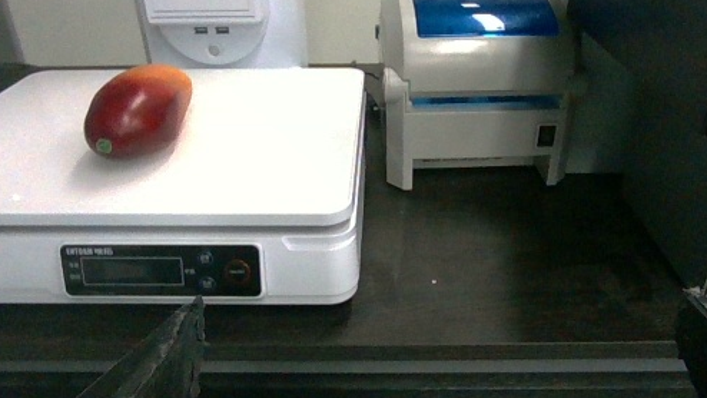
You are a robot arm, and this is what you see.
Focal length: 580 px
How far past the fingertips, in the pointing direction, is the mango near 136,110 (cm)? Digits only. 29.3
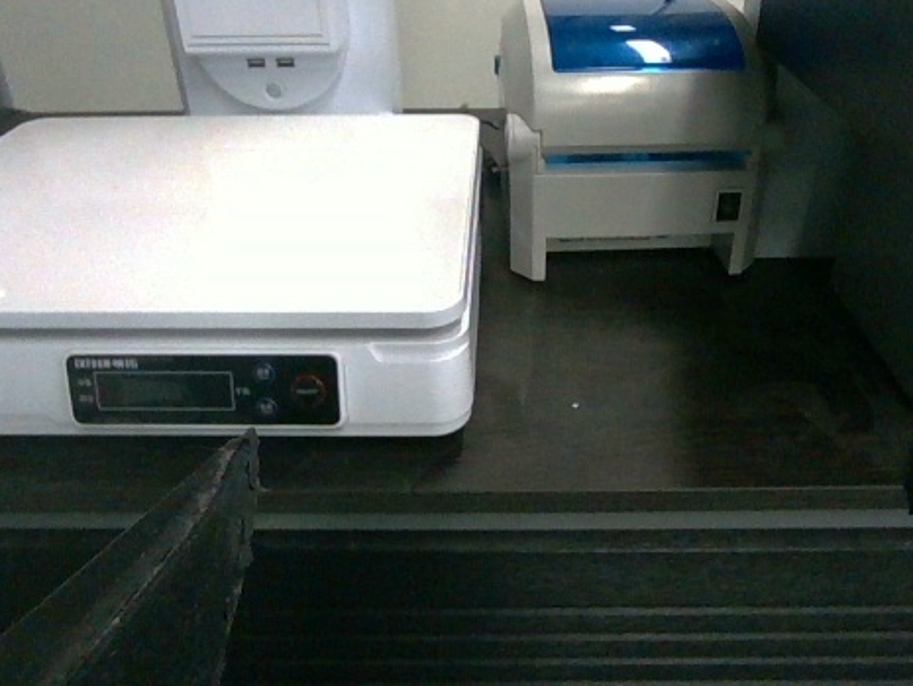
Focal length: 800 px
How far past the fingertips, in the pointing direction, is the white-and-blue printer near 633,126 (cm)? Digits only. 41.1
